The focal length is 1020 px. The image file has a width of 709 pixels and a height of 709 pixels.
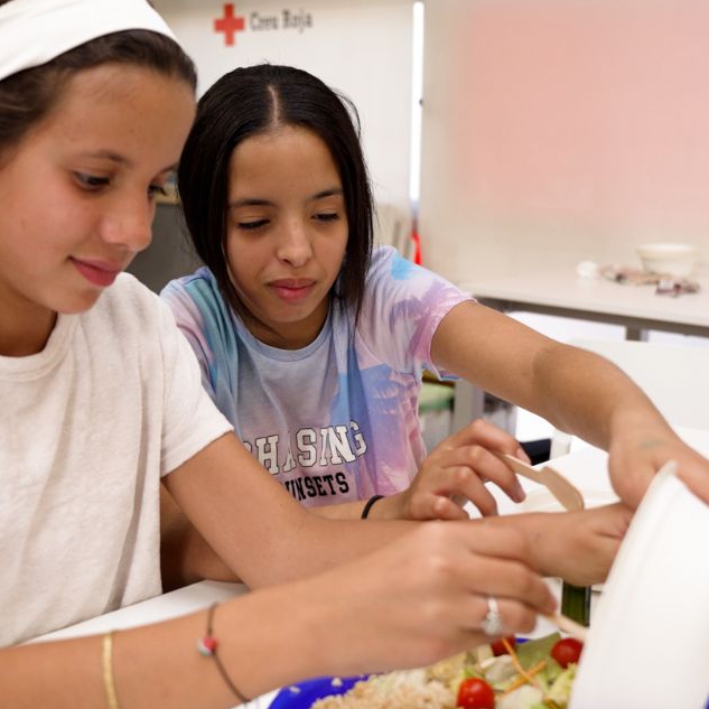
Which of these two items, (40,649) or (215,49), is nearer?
(40,649)

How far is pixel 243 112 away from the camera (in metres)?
1.43

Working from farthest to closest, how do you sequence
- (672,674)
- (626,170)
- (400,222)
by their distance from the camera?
1. (400,222)
2. (626,170)
3. (672,674)

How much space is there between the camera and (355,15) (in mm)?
4366

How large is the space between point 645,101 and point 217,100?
2444 mm

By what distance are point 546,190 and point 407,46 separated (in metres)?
0.90

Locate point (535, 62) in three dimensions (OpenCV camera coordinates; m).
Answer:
(0.69, -1.12, 3.85)

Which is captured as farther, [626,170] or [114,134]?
[626,170]

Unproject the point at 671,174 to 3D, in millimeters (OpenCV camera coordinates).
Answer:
(1104, -628, 3508)

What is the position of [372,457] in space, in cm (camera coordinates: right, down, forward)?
(3, 16, 162)

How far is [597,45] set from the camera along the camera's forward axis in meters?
3.64

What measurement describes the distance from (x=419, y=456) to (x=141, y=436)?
0.72 m

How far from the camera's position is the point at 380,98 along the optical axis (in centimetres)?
435

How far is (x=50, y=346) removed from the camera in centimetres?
103

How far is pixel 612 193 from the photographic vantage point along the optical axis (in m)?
3.68

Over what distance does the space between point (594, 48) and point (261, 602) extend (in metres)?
3.36

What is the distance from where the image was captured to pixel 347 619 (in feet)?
2.20

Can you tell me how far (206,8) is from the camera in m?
5.07

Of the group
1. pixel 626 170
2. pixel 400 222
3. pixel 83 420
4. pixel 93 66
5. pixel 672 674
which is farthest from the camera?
pixel 400 222

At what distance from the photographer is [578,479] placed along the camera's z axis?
1487mm

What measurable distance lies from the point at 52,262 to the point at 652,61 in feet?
10.0

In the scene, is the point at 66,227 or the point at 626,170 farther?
the point at 626,170

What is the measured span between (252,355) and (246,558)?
50 centimetres
